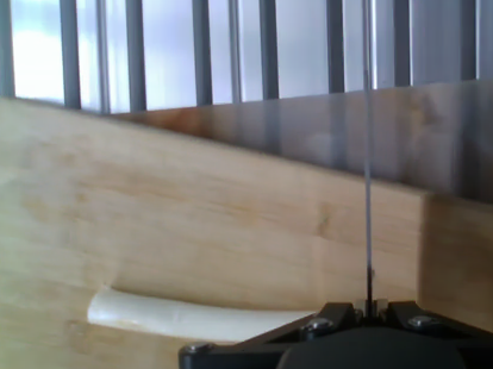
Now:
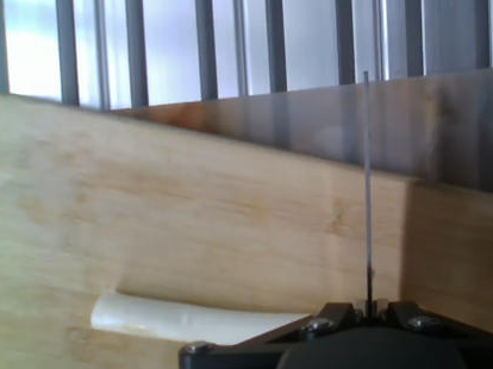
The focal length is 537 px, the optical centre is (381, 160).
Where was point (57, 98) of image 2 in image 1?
[60, 100]
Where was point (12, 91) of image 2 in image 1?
[17, 94]
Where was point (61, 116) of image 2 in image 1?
[62, 119]
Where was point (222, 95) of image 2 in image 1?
[216, 101]
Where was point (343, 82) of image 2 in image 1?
[333, 91]
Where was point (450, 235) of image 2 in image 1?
[433, 239]
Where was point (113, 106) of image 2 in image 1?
[113, 110]
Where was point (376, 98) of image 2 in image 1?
[365, 107]
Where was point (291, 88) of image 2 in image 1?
[282, 95]
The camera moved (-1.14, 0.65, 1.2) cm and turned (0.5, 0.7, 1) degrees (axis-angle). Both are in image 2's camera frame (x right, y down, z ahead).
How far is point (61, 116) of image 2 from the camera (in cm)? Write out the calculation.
Match in image 1: (62, 119)
Lens distortion: small
With the camera's turn undone = (62, 119) rotated by (-0.5, -0.7, -1) degrees = (53, 129)
Shift in y = 129 − 116 = 13 px
Pixels from centre = 129 − 160 = -31 px
Depth = (focal length × move down − pixels from centre × move ahead) ÷ shift = (537 × 0.65 − (-31) × 1.2) ÷ 13 = (349.05 − (-37.2)) ÷ 13 = 386.25 ÷ 13 = 29.7 cm
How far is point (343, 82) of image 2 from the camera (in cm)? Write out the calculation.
Match in image 1: (333, 91)
Lens distortion: small
With the camera's turn undone = (333, 91) rotated by (-0.5, -0.7, -1) degrees = (325, 97)
Shift in x = 325 − 343 = -18 px
Pixels from centre = 325 − 381 = -56 px
Depth = (focal length × move right − pixels from centre × move ahead) ÷ shift = (537 × (-1.14) − (-56) × 1.2) ÷ (-18) = (-612.18 − (-67.2)) ÷ (-18) = -544.98 ÷ (-18) = 30.3 cm
